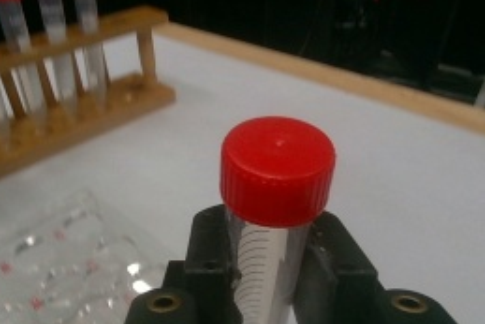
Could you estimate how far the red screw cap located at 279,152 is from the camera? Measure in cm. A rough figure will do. 6 centimeters
